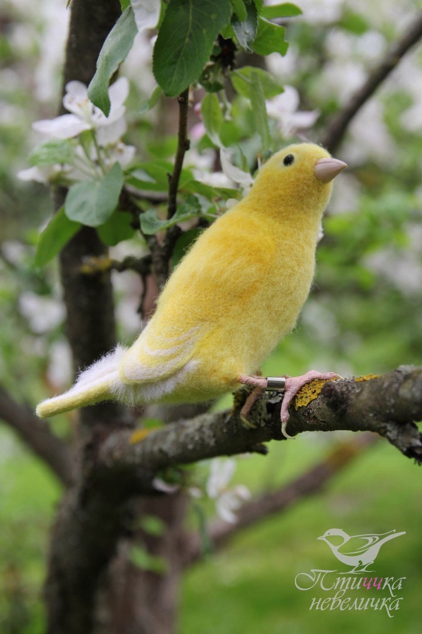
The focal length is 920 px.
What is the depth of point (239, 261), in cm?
31.9
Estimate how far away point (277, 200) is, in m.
0.337
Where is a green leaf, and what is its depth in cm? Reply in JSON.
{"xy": [112, 58], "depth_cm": 30.1}
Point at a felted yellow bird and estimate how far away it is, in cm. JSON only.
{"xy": [226, 298], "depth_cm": 31.7}
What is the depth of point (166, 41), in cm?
30.4
